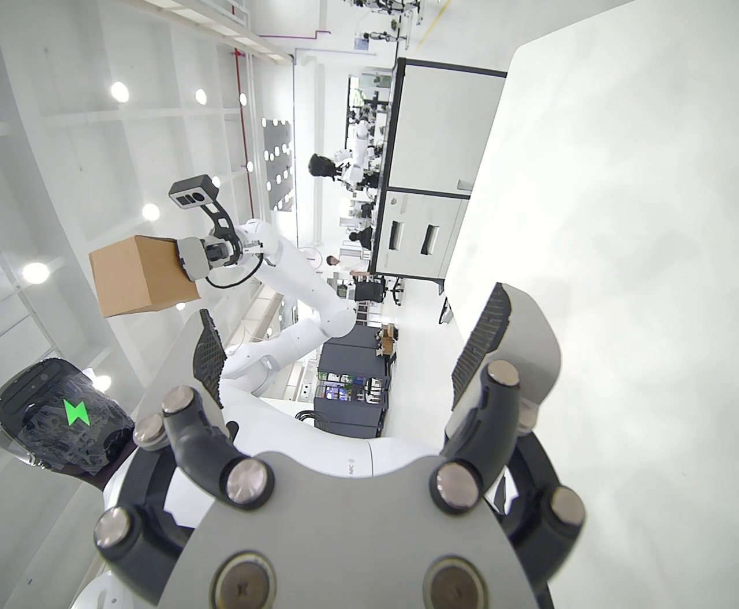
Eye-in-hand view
1. How far is the spot at pixel column 563, row 65 located from the spot at pixel column 481, row 42, in m? Round it. Format: JSON
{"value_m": 2.80}
2. How far does the camera sit from the spot at pixel column 630, row 71, in m? Round it. Format: JSON
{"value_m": 0.26}
3. For this image, determine the depth of the spot at pixel column 559, row 218. [m] Round it. Format: JSON
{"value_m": 0.37}
4. How far from the camera would you say the spot at pixel column 563, row 65 is, in m? Round it. Format: JSON
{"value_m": 0.38}
